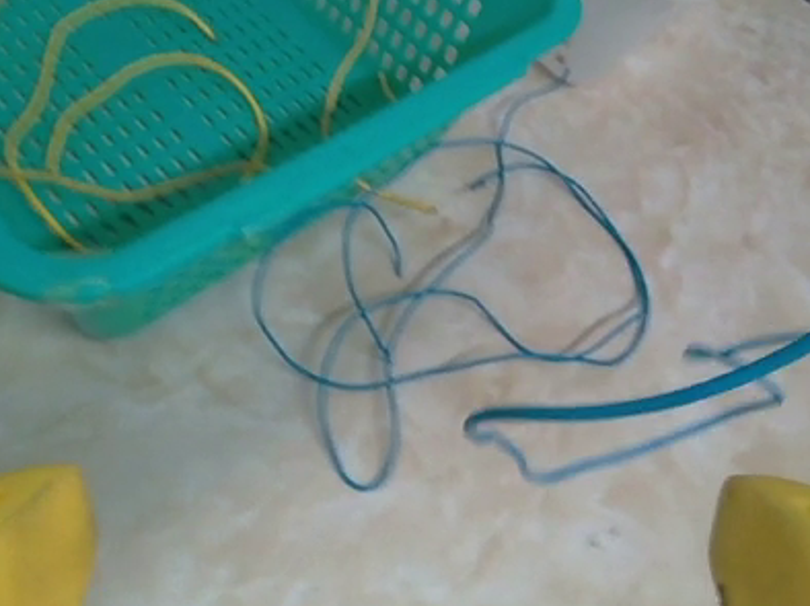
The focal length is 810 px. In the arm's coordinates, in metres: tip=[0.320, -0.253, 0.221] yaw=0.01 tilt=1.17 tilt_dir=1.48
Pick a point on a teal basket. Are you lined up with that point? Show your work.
Teal basket: at (340, 167)
Going straight down, the gripper lands: below the picture
Offset right in the picture ≈ 0.001 m
Offset up in the picture ≈ 0.145 m
Picture right, in the arm's axes = (cos(yaw), sin(yaw)) = (cos(0.01), sin(0.01)) = (1.000, 0.010)
Picture up, in the arm's axes = (-sin(yaw), cos(yaw)) = (-0.010, 1.000)
Move = offset right × picture right + offset up × picture up = 0.001 × (1.000, 0.010) + 0.145 × (-0.010, 1.000) = (0.000, 0.145) m
Goal = tip + move = (0.320, -0.253) + (0.000, 0.145) = (0.320, -0.108) m
Length of the move = √(0.000² + 0.145²) = 0.145 m
Lined up (within 0.02 m)? 0.145 ≥ 0.02, so no
